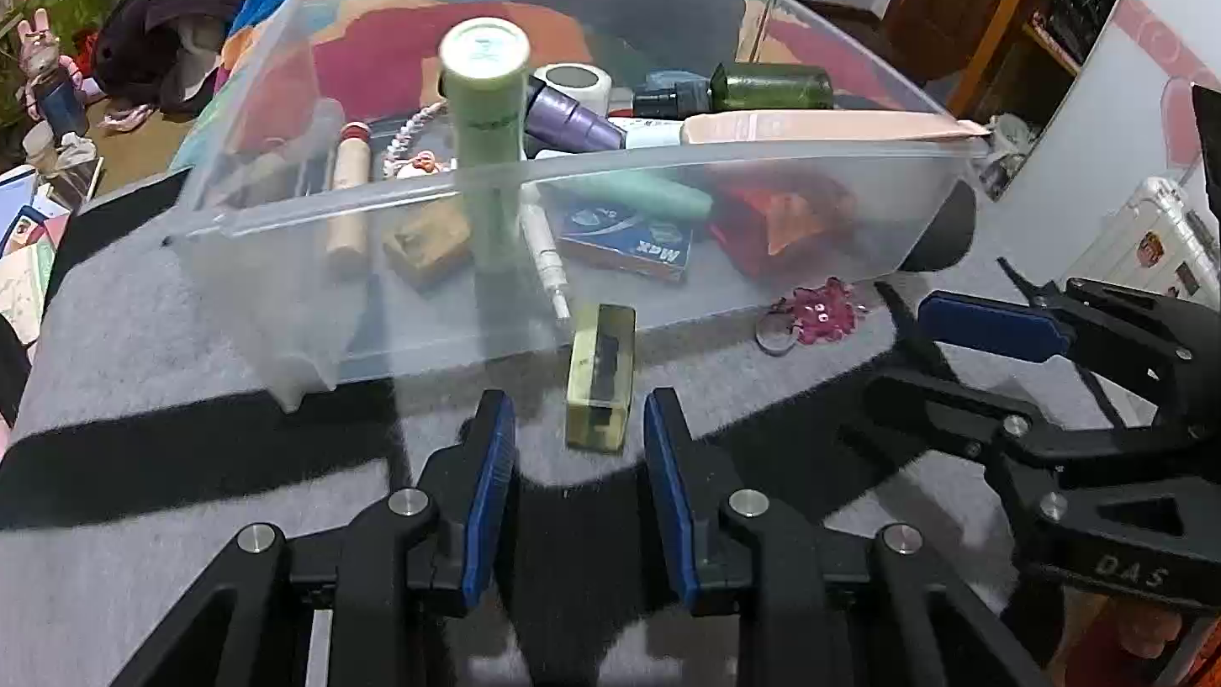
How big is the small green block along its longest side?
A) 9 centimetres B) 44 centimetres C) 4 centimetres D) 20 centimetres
C)
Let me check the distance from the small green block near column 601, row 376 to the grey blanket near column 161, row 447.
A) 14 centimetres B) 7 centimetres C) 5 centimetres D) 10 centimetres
A)
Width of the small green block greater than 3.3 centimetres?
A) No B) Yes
A)
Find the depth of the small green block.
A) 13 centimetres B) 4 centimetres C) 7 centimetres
A)
